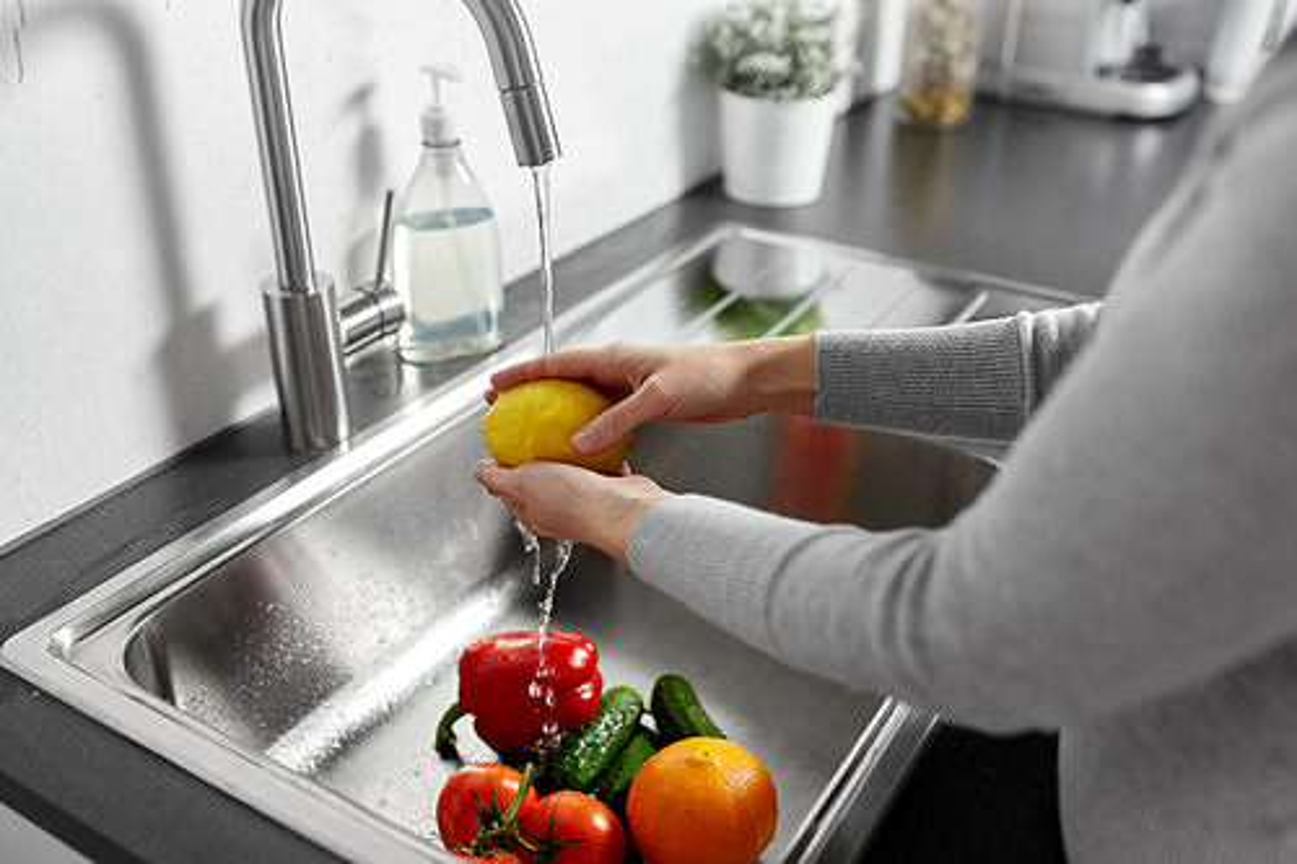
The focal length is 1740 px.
> the depth at the yellow lemon at (548, 424)? Measure in inches.
38 inches
> please estimate depth for the white flower pot
Measure in inches.
60 inches
> Along the viewing direction, how far away is pixel (405, 354)? Measure in inches.
48 inches
> Please tell me whether the soap dispenser or the green cucumber at (597, 740) is farther from the camera.
the soap dispenser
> ok so the red bell pepper and pixel (1223, 587), which one is further away from the camera in this shot
the red bell pepper
> How far off is pixel (400, 662) from whoever took this picture? Measure in inches.
44 inches
